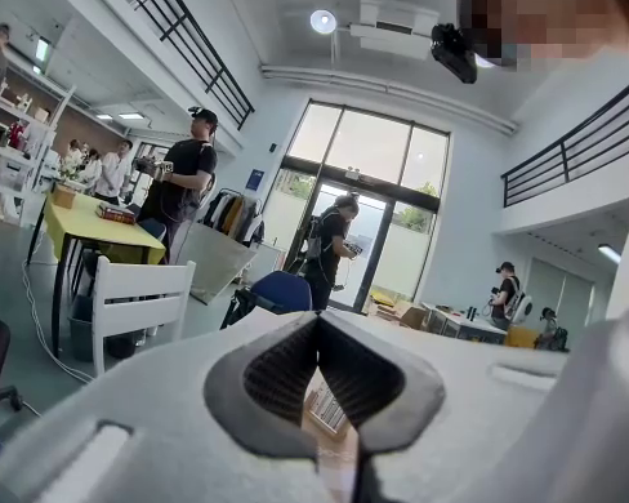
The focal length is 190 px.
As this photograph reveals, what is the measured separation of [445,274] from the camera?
3.29 metres

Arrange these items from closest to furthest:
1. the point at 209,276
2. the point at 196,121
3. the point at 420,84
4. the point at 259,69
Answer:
the point at 196,121
the point at 209,276
the point at 420,84
the point at 259,69

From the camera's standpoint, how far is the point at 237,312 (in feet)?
4.18

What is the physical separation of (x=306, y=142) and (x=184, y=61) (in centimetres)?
296.9

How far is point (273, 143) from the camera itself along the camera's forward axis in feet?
12.41

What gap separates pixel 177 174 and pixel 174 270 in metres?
0.98

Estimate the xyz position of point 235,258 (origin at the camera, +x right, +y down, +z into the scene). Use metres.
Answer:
(-1.141, 0.122, 2.721)

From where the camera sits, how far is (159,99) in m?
2.10

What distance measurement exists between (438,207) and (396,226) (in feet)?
3.24

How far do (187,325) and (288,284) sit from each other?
1.22 metres

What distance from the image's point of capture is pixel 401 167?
3.64m

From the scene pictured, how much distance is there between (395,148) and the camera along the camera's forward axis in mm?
3700

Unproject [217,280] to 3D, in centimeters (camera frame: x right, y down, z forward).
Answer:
(-135.7, 43.5, 260.0)

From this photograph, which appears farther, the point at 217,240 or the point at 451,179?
the point at 451,179

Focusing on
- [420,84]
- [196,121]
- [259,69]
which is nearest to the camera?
[196,121]

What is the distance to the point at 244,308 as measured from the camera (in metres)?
1.25

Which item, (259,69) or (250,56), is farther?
(259,69)

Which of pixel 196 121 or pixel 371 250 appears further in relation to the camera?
pixel 371 250

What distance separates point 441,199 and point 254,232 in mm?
3733

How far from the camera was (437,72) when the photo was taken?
9.185 feet

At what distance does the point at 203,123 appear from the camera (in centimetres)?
129.5

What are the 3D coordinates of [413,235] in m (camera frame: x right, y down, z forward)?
(1.976, -0.281, 3.639)

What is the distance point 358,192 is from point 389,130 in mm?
1735
